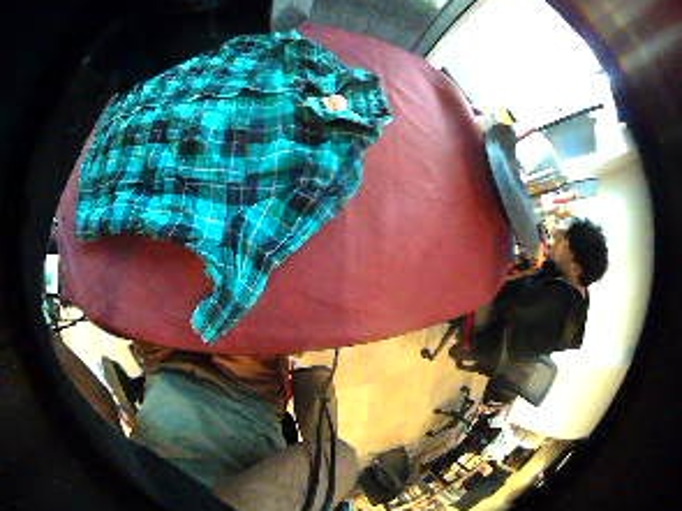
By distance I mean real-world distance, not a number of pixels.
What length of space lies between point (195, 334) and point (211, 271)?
9.1cm

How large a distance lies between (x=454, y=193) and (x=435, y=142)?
109 millimetres

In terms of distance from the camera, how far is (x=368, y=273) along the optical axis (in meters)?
0.23

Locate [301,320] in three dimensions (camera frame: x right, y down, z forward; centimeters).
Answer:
(-4.6, 7.9, 20.9)

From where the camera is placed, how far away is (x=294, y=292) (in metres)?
0.21

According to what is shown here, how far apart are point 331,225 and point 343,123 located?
159 millimetres

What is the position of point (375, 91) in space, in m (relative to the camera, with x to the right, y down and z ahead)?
(0.069, -0.302, 0.243)

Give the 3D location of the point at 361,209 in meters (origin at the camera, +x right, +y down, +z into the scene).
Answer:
(0.028, -0.062, 0.233)

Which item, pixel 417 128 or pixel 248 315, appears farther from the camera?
pixel 417 128

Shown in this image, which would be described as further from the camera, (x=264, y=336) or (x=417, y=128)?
(x=417, y=128)

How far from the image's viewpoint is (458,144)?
301 mm

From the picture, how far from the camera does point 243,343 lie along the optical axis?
189 millimetres

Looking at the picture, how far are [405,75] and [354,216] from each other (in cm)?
41.1

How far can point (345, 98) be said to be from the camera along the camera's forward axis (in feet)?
0.76

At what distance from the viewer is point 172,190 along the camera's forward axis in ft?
0.52

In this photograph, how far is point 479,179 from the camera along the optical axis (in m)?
0.31

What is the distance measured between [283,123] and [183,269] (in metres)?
0.24

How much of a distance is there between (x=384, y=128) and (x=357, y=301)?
0.28 meters

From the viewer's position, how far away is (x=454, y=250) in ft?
0.90

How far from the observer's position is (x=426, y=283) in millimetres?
257

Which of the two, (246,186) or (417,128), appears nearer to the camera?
(246,186)
